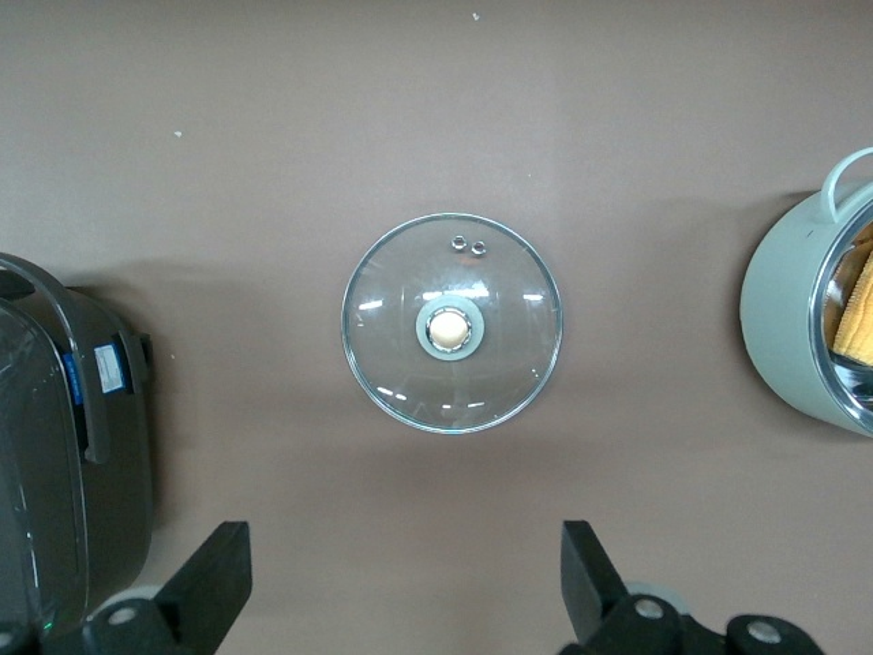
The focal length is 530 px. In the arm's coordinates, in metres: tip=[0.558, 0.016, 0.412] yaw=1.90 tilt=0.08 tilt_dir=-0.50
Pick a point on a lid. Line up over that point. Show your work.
Lid: pixel (452, 324)
Going straight down, the gripper lands at: (451, 344)
Error right in the image ≈ 0.001 m
Error up in the image ≈ 0.021 m
Image right, in the arm's axes = (cos(yaw), sin(yaw)) = (cos(1.90), sin(1.90)) = (-0.323, 0.946)
Image up, in the arm's axes = (-sin(yaw), cos(yaw)) = (-0.946, -0.323)
Move = error right × image right + error up × image up = 0.001 × (-0.323, 0.946) + 0.021 × (-0.946, -0.323) = (-0.020, -0.006) m
Target = tip + move = (0.558, 0.016) + (-0.020, -0.006) = (0.538, 0.010) m
Length of the move = √((-0.020)² + (-0.006)²) = 0.021 m
Lined up before the move (within 0.02 m)? 0.021 ≥ 0.02, so no
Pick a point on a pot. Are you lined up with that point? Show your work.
Pot: pixel (800, 321)
Going straight down, the gripper lands at: (451, 344)
Error right in the image ≈ 0.301 m
Error up in the image ≈ 0.027 m
Image right, in the arm's axes = (cos(yaw), sin(yaw)) = (cos(1.90), sin(1.90)) = (-0.323, 0.946)
Image up, in the arm's axes = (-sin(yaw), cos(yaw)) = (-0.946, -0.323)
Move = error right × image right + error up × image up = 0.301 × (-0.323, 0.946) + 0.027 × (-0.946, -0.323) = (-0.123, 0.276) m
Target = tip + move = (0.558, 0.016) + (-0.123, 0.276) = (0.435, 0.292) m
Length of the move = √((-0.123)² + 0.276²) = 0.302 m
Lined up (within 0.02 m)? 0.302 ≥ 0.02, so no
